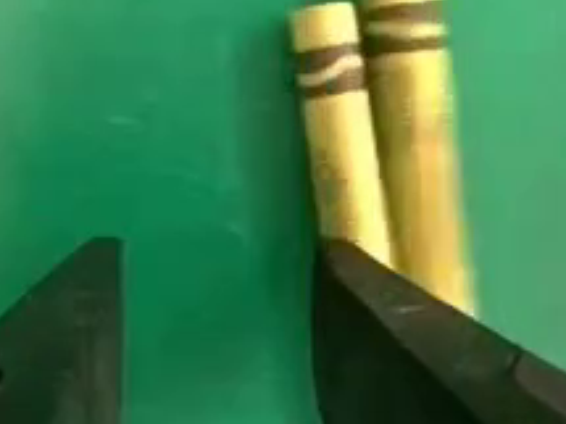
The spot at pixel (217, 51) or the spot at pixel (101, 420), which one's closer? Of the spot at pixel (101, 420) and the spot at pixel (217, 51), the one in front from the camera's view is the spot at pixel (101, 420).
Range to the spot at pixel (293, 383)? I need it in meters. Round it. The estimated depth of the spot at pixel (293, 383) from the camera is 0.12m.
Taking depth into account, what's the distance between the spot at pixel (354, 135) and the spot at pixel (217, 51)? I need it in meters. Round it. As the crow flies, the spot at pixel (354, 135) to the spot at pixel (217, 51) is 0.02m.
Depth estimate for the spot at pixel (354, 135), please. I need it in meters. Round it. The spot at pixel (354, 135) sits 0.12m from the camera.
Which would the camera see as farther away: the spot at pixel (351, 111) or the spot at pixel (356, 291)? Given the spot at pixel (351, 111) and the spot at pixel (356, 291), the farther one from the lens is the spot at pixel (351, 111).
